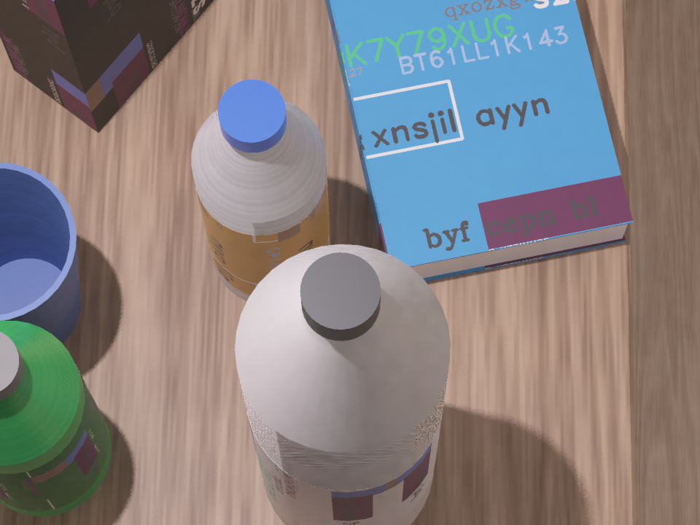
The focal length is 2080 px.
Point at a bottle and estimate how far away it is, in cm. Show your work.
Position in the image: (259, 184)
Edge pixels: (199, 201), (326, 171)
Apparent size = √((326 - 199)² + (201 - 171)²) = 130 px
Real size ≈ 6.1 cm
Distance = focal length · real size / apparent size = 2080 · 6.1 / 130 = 97.6 cm
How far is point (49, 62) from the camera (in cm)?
106.9
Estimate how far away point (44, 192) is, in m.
1.012
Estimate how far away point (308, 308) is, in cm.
77.2
